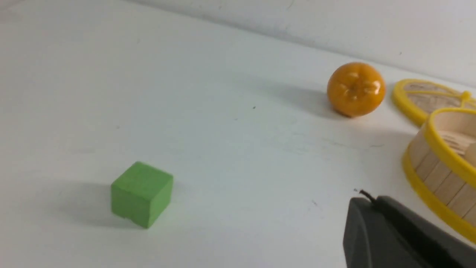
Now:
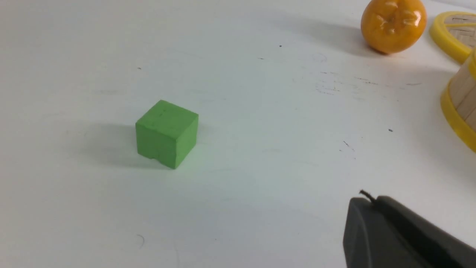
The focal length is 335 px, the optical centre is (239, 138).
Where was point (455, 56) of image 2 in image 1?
[414, 120]
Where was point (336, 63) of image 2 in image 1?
[305, 125]
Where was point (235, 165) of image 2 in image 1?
[207, 225]
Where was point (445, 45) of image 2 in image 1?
[404, 109]
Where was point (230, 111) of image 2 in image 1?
[205, 171]
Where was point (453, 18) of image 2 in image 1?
[411, 85]
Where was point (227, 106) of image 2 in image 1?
[201, 165]
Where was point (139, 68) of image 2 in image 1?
[118, 127]
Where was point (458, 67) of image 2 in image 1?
[417, 130]
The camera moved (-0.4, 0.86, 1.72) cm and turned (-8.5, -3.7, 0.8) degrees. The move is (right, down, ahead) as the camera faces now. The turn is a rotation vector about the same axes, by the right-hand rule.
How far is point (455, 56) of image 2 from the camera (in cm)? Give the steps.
In image 1: (414, 120)
Lens distortion: small
Corrected for the turn = (414, 120) rotated by (8.5, 3.7, -0.8) degrees = (446, 65)
Shift in x = 446 - 455 = -9 px, too small to triangulate
Depth by eye: about 50.6 cm
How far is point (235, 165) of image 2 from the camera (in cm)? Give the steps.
In image 1: (207, 225)
Lens distortion: small
Corrected for the turn = (207, 225) rotated by (8.5, 3.7, -0.8) degrees = (230, 174)
Shift in y = 174 - 165 = 9 px, too small to triangulate
Depth by eye: about 27.9 cm
